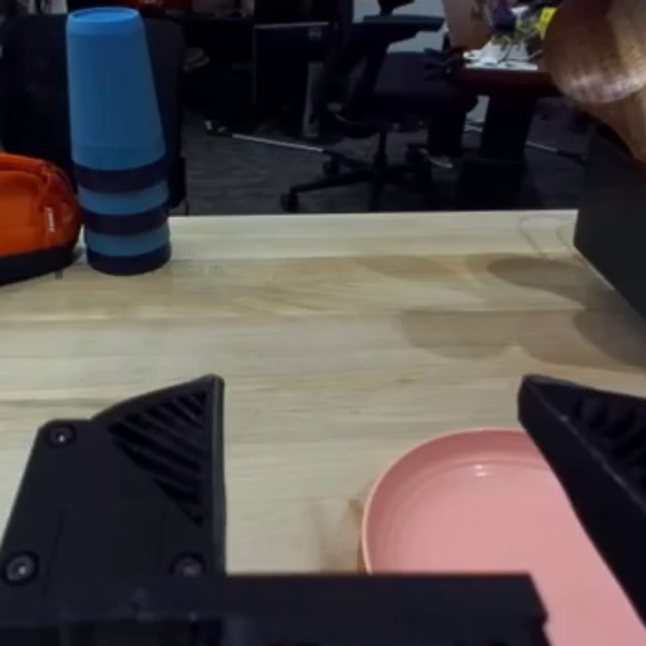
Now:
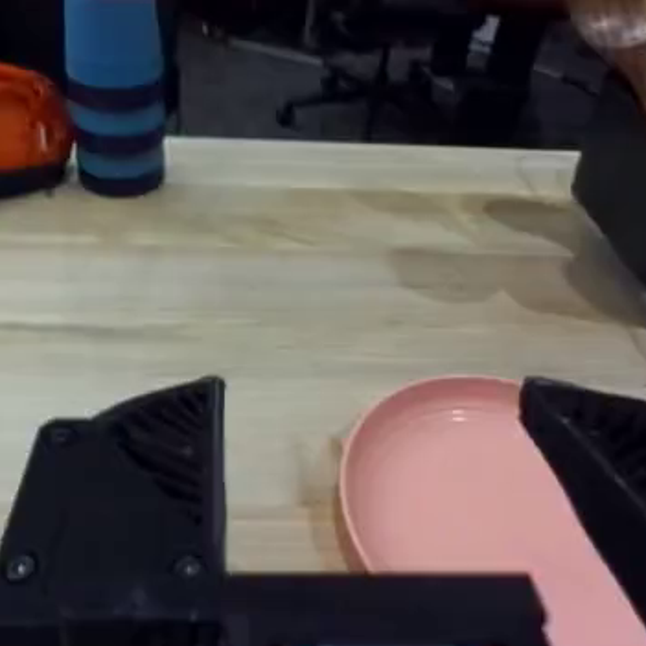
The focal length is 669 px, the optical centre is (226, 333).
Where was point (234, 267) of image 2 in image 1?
[243, 335]
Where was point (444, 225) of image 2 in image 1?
[450, 284]
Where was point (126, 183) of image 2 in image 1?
[133, 260]
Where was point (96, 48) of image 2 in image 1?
[101, 135]
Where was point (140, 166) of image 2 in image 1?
[147, 244]
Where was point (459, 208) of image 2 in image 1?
[464, 269]
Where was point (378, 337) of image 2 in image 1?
[392, 396]
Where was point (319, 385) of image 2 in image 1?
[334, 447]
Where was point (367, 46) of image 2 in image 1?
[364, 132]
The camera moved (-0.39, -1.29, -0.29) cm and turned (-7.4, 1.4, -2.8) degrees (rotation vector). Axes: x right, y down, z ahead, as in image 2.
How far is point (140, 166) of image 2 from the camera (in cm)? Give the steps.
In image 1: (147, 244)
Lens distortion: small
Corrected for the turn = (147, 244) rotated by (7.4, -1.4, 2.8) degrees = (135, 149)
Shift in y = 149 − 166 = -17 px
Pixels from centre = 149 − 333 = -184 px
Depth = (focal length × move down − pixels from centre × move ahead) / shift = (669 × (-1.29) − (-184) × (-0.29)) / (-17) = (-863.01 − 53.36) / (-17) = -916.37 / (-17) = 53.9 cm
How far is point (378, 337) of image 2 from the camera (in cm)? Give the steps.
In image 1: (392, 396)
Lens distortion: small
Corrected for the turn = (392, 396) rotated by (7.4, -1.4, 2.8) degrees = (373, 317)
Shift in y = 317 − 337 = -20 px
Pixels from centre = 317 − 333 = -16 px
Depth = (focal length × move down − pixels from centre × move ahead) / shift = (669 × (-1.29) − (-16) × (-0.29)) / (-20) = (-863.01 − 4.64) / (-20) = -867.65 / (-20) = 43.4 cm
